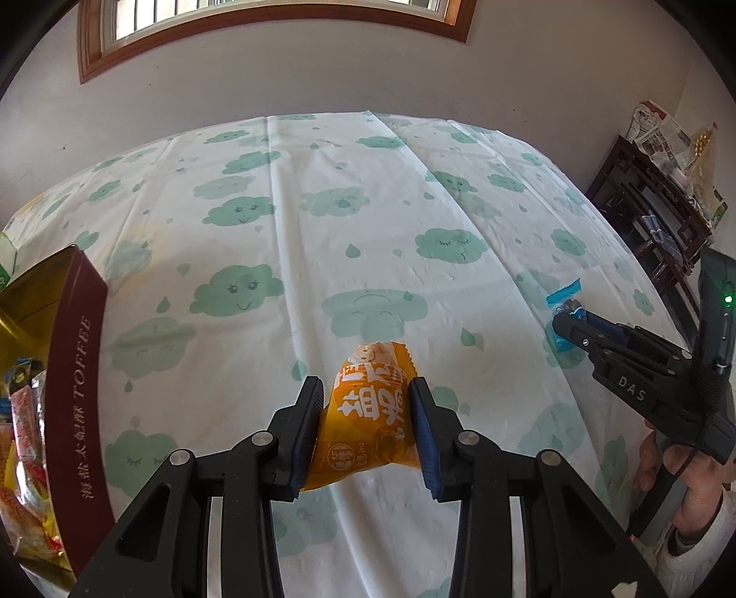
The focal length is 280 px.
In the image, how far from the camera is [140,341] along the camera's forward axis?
148 mm

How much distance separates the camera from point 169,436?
12.1 cm

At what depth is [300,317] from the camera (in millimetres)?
176

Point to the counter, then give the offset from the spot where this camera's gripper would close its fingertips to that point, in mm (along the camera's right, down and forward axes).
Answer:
(321, 221), offset (-38, -111, 98)

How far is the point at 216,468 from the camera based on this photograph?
0.063m

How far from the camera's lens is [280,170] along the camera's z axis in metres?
0.269

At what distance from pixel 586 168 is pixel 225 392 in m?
2.324

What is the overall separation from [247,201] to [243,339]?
0.480 ft

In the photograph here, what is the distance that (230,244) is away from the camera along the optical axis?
203 millimetres

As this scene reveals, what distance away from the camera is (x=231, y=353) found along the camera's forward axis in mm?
156

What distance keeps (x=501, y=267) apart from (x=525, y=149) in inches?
16.79

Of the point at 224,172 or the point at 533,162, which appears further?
the point at 533,162

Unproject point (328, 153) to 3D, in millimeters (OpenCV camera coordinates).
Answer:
(-46, -192, 303)

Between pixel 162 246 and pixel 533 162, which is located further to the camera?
pixel 533 162

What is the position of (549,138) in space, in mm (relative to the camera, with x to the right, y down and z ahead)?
(1067, -1019, 1163)

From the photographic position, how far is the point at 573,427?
6.05 inches

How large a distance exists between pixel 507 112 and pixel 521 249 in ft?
4.347

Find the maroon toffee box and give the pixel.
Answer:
[76,381]

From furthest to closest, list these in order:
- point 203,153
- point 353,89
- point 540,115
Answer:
point 540,115 → point 353,89 → point 203,153
